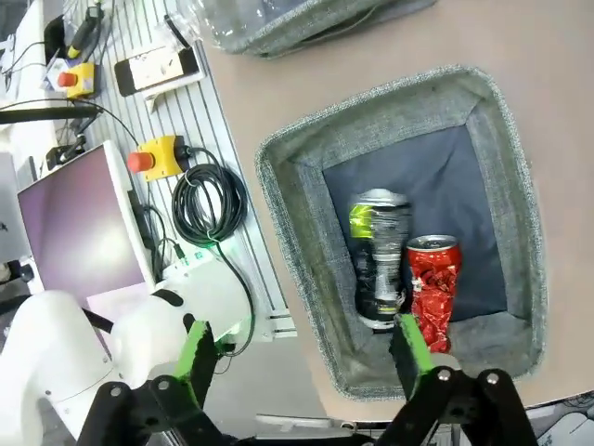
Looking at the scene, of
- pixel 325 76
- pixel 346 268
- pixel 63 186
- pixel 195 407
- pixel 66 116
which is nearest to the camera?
pixel 195 407

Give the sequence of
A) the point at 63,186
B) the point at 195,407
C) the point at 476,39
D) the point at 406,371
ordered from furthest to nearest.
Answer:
the point at 63,186, the point at 476,39, the point at 406,371, the point at 195,407

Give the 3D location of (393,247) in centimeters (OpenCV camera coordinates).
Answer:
(9.5, 1.8, 32.4)

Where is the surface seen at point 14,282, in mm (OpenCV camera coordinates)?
(-1320, 247, 1150)

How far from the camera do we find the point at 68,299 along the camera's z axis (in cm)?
34.5

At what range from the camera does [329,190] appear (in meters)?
0.361

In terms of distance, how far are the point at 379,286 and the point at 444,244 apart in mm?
81

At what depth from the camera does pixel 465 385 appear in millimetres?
94

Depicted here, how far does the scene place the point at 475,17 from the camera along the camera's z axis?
0.835 feet

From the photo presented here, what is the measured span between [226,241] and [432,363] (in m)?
0.545

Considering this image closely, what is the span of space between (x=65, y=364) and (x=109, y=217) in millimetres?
439

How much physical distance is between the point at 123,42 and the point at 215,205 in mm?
462

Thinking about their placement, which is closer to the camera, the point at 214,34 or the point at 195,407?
the point at 195,407

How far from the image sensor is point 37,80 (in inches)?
25.16

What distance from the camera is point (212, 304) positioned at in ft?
1.796

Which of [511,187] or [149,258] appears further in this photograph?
[149,258]

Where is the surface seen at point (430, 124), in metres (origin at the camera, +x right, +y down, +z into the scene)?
(0.129, -0.103, 0.296)

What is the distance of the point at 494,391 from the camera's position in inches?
3.26

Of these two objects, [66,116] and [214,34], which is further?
[66,116]

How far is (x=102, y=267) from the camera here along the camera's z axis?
697mm

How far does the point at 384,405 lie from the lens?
413 millimetres

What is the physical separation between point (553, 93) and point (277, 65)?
30.5cm

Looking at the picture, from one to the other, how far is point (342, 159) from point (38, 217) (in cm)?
82.1
